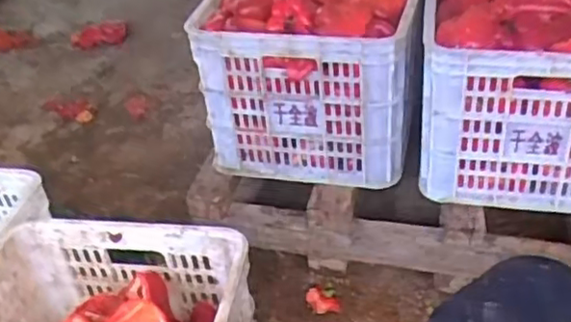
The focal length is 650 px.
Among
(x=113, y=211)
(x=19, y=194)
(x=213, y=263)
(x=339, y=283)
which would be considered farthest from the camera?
(x=113, y=211)

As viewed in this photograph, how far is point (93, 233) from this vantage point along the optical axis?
91.8 cm

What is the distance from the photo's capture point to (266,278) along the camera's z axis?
1.218 metres

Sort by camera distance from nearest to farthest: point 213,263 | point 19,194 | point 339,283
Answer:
point 213,263, point 19,194, point 339,283

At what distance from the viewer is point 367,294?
3.764 feet

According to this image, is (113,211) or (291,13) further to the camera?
(113,211)

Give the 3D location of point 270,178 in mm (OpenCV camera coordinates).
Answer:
(-27, 32, 1182)

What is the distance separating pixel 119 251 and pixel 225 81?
12.91 inches

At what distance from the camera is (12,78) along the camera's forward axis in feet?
6.209

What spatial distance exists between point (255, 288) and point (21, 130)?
0.858m

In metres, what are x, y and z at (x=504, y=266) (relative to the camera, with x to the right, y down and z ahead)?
(0.198, 0.095, 0.581)

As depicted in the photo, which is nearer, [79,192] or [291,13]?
[291,13]

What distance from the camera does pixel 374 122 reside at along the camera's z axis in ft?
3.461

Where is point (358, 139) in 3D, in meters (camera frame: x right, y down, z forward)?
(0.122, -0.036, 1.078)

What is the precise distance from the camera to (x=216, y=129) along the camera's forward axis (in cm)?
116.6

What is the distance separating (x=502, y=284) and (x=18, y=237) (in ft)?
2.224

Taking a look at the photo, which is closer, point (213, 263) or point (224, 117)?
point (213, 263)

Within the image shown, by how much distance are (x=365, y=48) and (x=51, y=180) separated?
848mm

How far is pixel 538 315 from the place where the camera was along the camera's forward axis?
0.537 m

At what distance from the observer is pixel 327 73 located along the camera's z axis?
1.032 metres

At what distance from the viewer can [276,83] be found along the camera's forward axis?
1069mm

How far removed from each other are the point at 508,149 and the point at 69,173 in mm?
982

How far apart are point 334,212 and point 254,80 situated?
0.260 m
